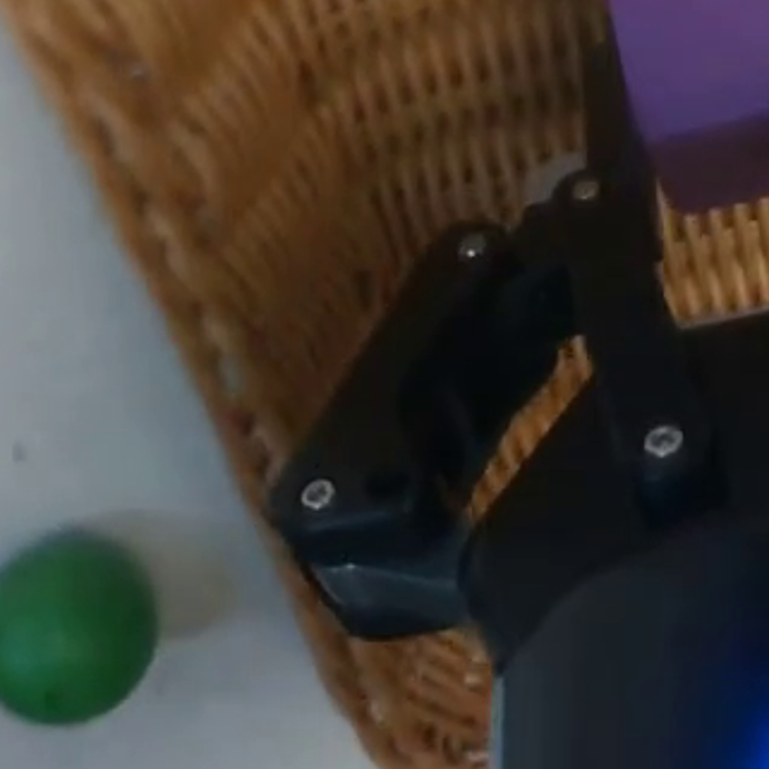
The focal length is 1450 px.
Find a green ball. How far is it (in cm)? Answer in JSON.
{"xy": [65, 624], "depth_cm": 33.9}
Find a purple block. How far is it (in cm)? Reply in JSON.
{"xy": [698, 109], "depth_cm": 20.7}
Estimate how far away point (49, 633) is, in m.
0.338
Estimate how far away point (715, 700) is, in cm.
10.8
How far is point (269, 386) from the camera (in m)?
0.278
